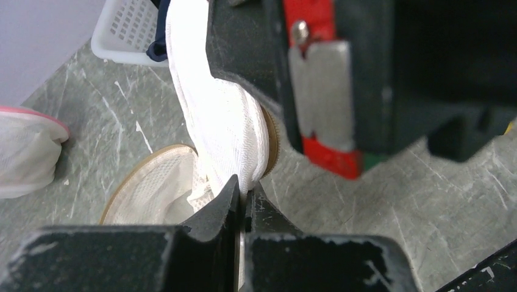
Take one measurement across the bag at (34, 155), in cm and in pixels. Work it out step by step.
Actual size ≈ 13.0 cm
Opposite edges: (34, 111), (34, 190)
Size in pixels = 190 - 111 = 79 px
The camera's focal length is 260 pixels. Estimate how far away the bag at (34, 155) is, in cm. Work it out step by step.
Depth = focal length * actual size / size in pixels = 260 * 13.0 / 79 = 42.8 cm
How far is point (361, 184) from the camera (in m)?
0.310
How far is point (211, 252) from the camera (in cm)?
4.5
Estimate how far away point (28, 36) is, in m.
0.515
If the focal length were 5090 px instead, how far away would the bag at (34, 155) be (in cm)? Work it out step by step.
Depth = focal length * actual size / size in pixels = 5090 * 13.0 / 79 = 837.6 cm
